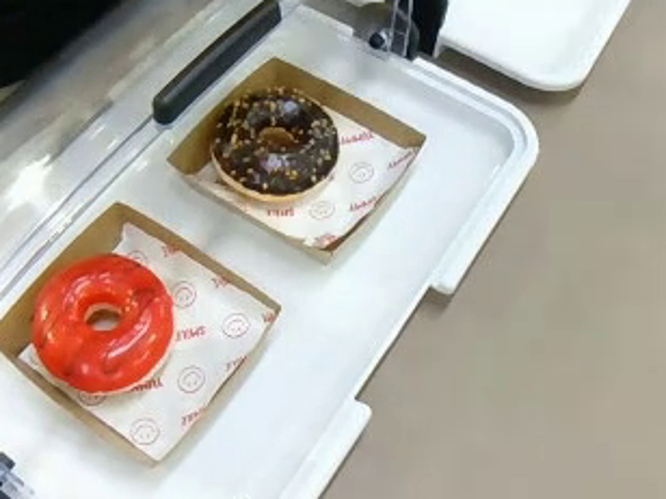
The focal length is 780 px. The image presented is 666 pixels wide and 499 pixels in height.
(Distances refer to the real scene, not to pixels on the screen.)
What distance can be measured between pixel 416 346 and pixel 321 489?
4.91 inches

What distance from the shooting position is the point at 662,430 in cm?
49.3

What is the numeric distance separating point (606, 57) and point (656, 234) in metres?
0.196

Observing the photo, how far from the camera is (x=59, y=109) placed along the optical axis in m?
0.371

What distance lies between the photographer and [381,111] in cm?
58.4

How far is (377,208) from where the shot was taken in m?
0.546

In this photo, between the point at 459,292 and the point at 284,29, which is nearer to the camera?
the point at 459,292

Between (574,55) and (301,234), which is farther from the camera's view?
(574,55)

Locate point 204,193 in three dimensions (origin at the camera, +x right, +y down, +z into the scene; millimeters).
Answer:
(-91, -40, 547)

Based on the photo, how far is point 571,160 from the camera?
2.003 feet

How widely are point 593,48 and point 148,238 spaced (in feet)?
1.342

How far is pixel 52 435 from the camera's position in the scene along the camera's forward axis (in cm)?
46.1

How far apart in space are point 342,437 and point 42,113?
24.8cm

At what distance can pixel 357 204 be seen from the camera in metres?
0.564

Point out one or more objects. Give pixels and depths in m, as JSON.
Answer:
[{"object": "red donut", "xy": [107, 318], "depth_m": 0.484}]

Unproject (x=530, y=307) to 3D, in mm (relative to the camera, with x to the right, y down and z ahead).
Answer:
(138, 41, 536)

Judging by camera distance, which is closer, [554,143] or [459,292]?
[459,292]

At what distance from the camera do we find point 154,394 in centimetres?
48.0
